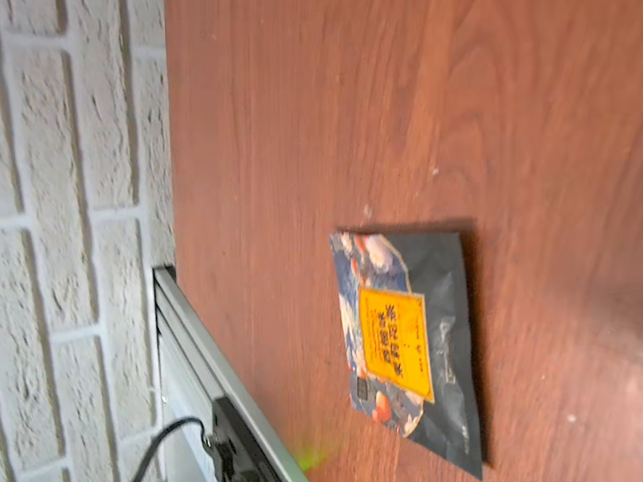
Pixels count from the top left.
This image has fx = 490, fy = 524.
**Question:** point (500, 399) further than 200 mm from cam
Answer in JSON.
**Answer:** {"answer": false}

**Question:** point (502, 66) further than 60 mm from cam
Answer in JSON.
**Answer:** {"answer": true}

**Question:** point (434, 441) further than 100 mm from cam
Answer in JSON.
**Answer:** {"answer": true}

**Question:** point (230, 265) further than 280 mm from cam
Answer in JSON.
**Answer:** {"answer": true}

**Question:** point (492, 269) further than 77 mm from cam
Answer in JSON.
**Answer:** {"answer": true}

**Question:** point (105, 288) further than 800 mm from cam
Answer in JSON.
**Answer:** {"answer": false}

